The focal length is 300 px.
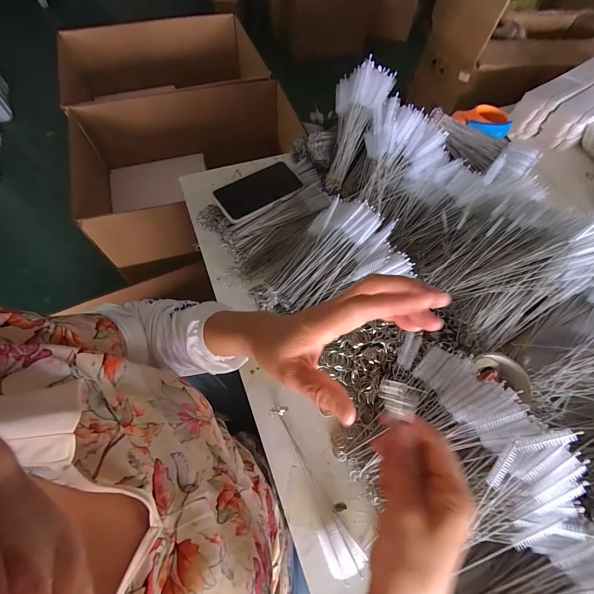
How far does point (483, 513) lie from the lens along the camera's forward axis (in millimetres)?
327

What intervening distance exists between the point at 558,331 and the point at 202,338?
517 millimetres

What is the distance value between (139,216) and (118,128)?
0.47 metres

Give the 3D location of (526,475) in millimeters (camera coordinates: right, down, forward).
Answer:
(235, 183, 312)

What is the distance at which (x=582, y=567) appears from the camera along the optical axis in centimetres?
30.0

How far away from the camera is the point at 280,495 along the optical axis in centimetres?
39.4

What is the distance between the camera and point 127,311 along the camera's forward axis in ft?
1.15

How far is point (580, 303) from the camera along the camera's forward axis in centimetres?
44.8

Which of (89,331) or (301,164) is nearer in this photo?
(89,331)

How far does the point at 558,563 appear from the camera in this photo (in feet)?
0.99

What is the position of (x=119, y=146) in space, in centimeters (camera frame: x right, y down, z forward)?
(-59.0, -50.0, 101.1)

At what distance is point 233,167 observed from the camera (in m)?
0.64

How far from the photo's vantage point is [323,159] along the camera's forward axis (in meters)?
0.61

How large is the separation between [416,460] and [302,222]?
431 millimetres

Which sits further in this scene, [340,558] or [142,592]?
[340,558]

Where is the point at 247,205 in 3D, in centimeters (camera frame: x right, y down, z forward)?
(-8.7, -16.1, 53.3)

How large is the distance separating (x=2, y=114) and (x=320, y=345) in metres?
2.26

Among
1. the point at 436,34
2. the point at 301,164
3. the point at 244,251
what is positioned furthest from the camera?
the point at 436,34

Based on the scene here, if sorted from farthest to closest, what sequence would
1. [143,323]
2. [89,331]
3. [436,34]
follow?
[436,34], [143,323], [89,331]

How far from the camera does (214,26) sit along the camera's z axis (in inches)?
43.96

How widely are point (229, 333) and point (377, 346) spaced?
0.25 metres

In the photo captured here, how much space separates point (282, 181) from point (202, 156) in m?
0.66

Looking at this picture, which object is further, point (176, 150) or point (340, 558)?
point (176, 150)
